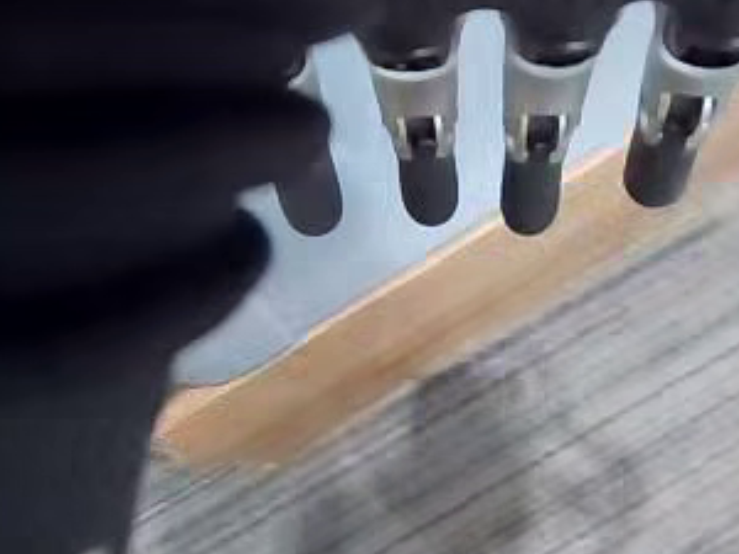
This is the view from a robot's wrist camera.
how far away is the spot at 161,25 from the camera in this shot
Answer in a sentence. In camera coordinates, the spot at 161,25 has a depth of 2.6 inches.
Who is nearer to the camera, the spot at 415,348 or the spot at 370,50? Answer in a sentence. For the spot at 415,348 versus the spot at 370,50, closer to the camera is the spot at 370,50.
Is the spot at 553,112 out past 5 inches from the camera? yep
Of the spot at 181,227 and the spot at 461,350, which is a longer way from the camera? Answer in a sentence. Measured from the camera, the farther of the spot at 181,227 and the spot at 461,350 is the spot at 461,350.
